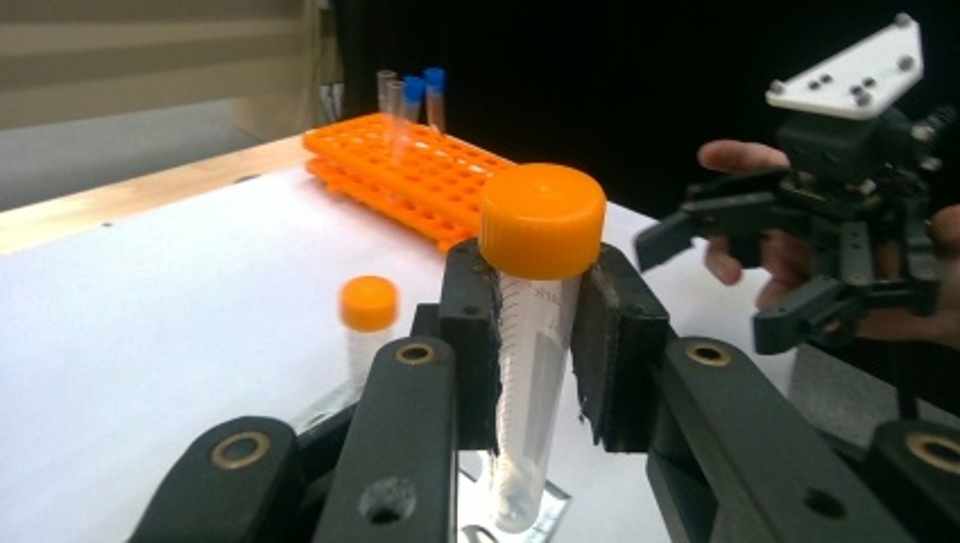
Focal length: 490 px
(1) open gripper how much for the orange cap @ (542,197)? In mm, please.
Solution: 20 mm
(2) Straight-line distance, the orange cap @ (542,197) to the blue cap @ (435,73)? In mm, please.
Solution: 391 mm
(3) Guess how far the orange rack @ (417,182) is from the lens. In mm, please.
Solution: 427 mm
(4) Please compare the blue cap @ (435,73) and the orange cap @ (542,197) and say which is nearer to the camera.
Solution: The orange cap
